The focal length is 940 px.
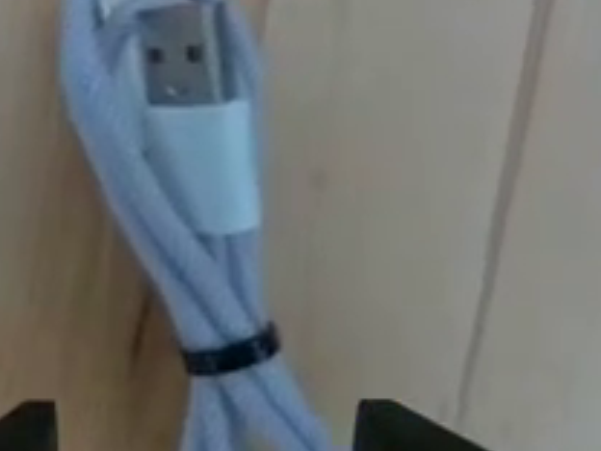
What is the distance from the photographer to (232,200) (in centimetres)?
12.7

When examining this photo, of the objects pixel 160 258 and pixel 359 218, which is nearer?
pixel 160 258

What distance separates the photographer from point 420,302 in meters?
0.154

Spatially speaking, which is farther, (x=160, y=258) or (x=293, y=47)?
(x=293, y=47)

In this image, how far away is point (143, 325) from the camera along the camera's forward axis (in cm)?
13.7

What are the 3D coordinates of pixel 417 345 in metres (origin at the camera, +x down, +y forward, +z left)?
(0.019, 0.154, -0.018)

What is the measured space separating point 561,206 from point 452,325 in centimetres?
2.7

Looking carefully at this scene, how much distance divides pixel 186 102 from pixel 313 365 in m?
0.047

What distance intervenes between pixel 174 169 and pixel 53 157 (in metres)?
0.021

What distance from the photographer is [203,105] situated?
0.410 ft

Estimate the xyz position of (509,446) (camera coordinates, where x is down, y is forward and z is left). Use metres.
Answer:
(0.036, 0.159, -0.033)

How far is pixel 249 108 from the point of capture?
13.2 centimetres

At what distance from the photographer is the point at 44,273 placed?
0.132 m

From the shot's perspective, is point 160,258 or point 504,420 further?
point 504,420

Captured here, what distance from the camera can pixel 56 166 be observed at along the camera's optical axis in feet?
0.437

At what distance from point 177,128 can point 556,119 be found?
0.227 ft

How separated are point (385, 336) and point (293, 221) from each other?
0.024 metres

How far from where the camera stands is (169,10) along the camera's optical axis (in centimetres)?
12.7

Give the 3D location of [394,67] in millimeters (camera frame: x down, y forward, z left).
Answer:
(-24, 153, -14)

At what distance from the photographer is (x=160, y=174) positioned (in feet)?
0.409
